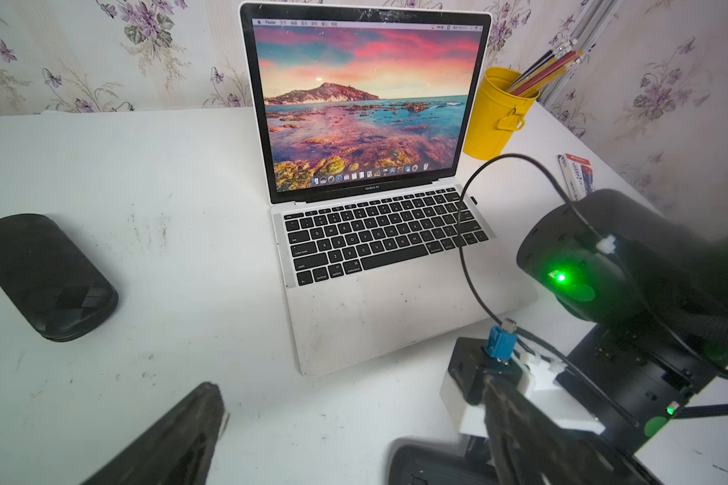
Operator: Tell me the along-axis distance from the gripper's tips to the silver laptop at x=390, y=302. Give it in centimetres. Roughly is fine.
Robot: approximately 19 cm
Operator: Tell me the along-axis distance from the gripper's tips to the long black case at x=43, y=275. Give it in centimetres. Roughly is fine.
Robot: approximately 15 cm
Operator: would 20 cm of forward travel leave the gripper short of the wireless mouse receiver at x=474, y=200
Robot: yep
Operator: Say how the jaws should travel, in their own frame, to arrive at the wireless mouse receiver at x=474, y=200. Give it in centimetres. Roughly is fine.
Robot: 19 cm right, 6 cm down, 35 cm forward
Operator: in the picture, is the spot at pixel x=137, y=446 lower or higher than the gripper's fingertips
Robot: lower
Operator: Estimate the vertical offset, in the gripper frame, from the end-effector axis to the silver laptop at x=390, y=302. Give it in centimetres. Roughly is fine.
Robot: 12 cm down
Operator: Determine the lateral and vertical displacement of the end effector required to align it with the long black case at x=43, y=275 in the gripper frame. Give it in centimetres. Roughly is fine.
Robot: 29 cm left, 6 cm down
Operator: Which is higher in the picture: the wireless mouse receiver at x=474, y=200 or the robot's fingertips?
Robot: the wireless mouse receiver at x=474, y=200
